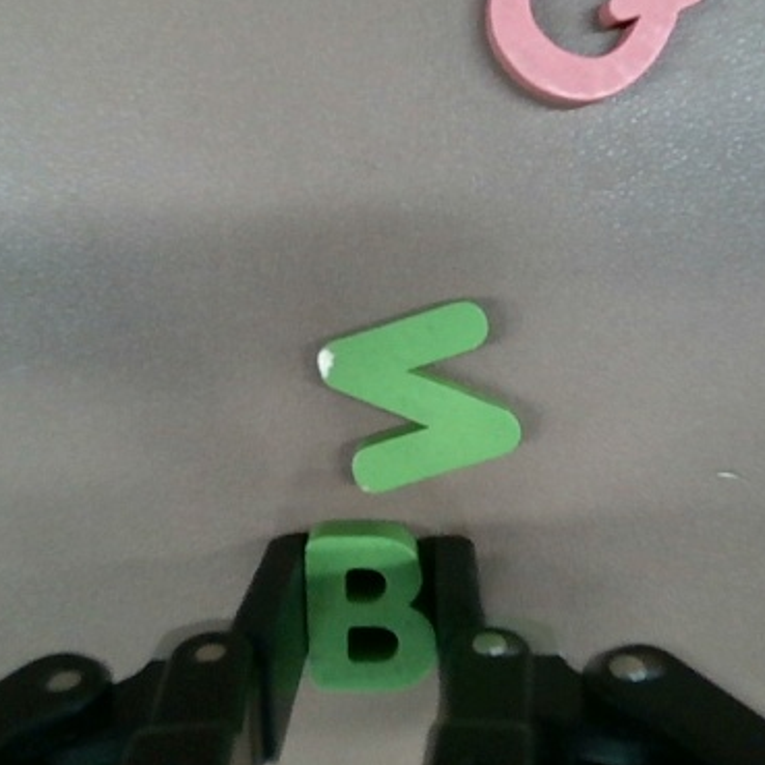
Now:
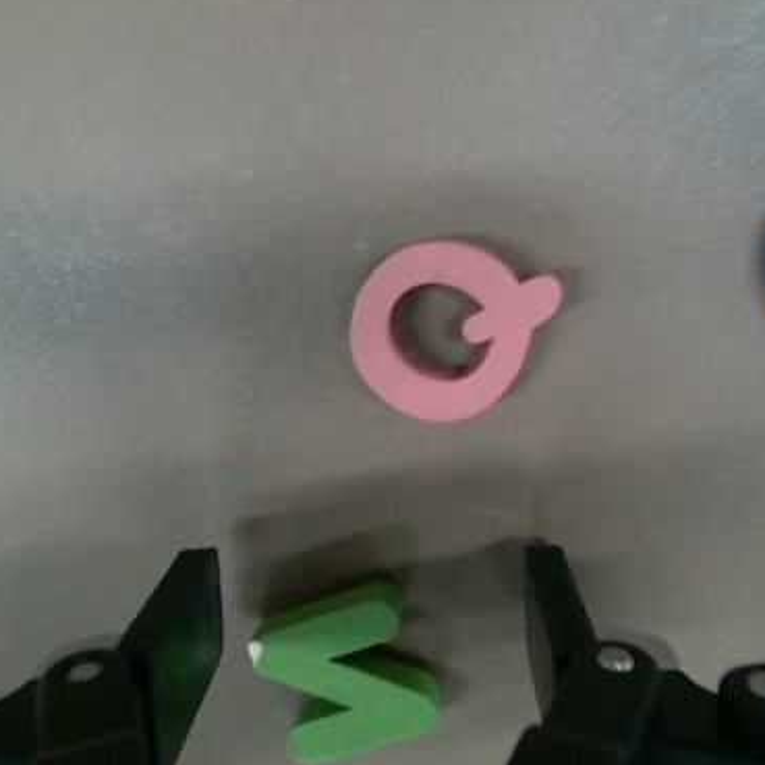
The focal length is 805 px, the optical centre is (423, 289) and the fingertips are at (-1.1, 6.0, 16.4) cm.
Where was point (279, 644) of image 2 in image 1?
[352, 353]
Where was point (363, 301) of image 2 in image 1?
out of view
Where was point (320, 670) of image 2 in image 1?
[396, 382]
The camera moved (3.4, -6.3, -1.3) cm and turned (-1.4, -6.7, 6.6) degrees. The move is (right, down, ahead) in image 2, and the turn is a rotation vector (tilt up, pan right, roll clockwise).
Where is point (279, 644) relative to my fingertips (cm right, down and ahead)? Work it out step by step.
Match in image 1: (352, 353)
Lens distortion: small
With the camera's turn undone = (352, 353) rotated by (1.4, 6.7, -6.6) degrees = (453, 335)
Disparity in y = 335 − 644 = -309 px
Pixels from centre = 335 − 289 = 46 px
Depth = (focal length × move down − pixels from centre × move ahead) / disparity = (805 × (-6.3) − 46 × (-1.3)) / (-309) = (-5071.5 − (-59.8)) / (-309) = -5011.7 / (-309) = 16.2 cm
Right of the camera = (x − centre x) × depth / focal length = (279 − 423) × 16.2 / 805 = -2.9 cm
Down from the camera = (y − centre y) × depth / focal length = (644 − 289) × 16.2 / 805 = 7.1 cm
From the fingertips = (right, down, depth) − fingertips = (-2.9, 7.1, 16.2) − (-1.1, 6.0, 16.4) = (-1.8, 1.1, -0.2) cm
If I closed now, would that point be between the fingertips? maybe
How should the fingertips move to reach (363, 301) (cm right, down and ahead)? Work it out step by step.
Match in image 1: out of view, so can't triangulate
Depth by eye ≈ 14.4 cm
Right of the camera = (x − centre x) × depth / focal length = (363 − 423) × 14.4 / 805 = -1.1 cm
Down from the camera = (y − centre y) × depth / focal length = (301 − 289) × 14.4 / 805 = 0.2 cm
From the fingertips = (right, down, depth) − fingertips = (-1.1, 0.2, 14.4) − (-1.1, 6.0, 16.4) = (0.0, -5.8, -2.0) cm
If I closed now, would that point be between the fingertips? no
